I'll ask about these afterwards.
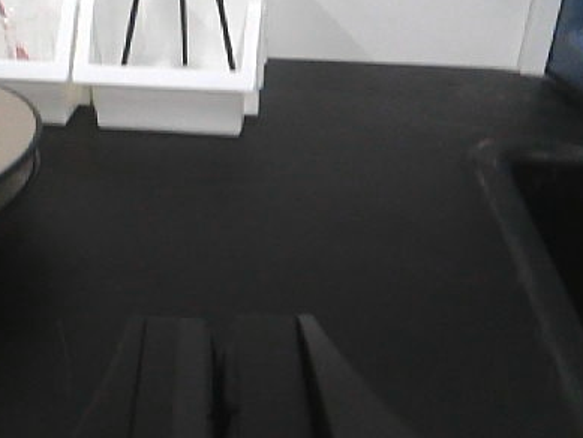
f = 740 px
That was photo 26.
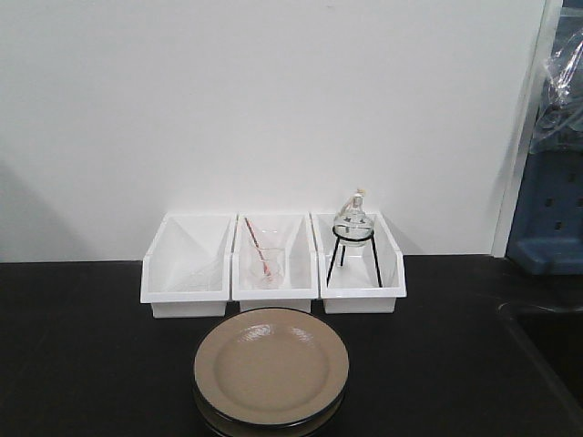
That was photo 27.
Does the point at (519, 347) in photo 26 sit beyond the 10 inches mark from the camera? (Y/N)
Y
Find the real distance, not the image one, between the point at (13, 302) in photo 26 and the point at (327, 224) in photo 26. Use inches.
8.8 inches
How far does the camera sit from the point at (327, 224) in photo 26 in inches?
21.3 inches
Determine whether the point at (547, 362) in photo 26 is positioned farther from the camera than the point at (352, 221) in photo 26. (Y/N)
N
